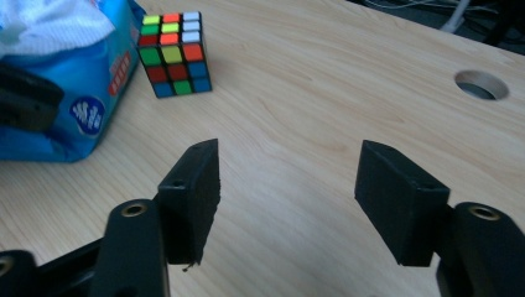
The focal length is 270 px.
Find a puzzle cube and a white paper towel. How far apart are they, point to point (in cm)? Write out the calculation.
Puzzle cube: pixel (172, 48), depth ~ 22.8 cm
White paper towel: pixel (48, 27), depth ~ 23.8 cm
Gap in the image plane ~ 11.6 cm
Depth gap = 23.8 - 22.8 = 1.0 cm
Distance = sqrt(gap in the image plane**2 + depth gap**2) = sqrt(11.6**2 + 1.0**2) = 11.6 cm
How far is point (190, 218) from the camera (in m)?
0.071
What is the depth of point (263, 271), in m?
0.167
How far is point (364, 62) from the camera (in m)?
0.302
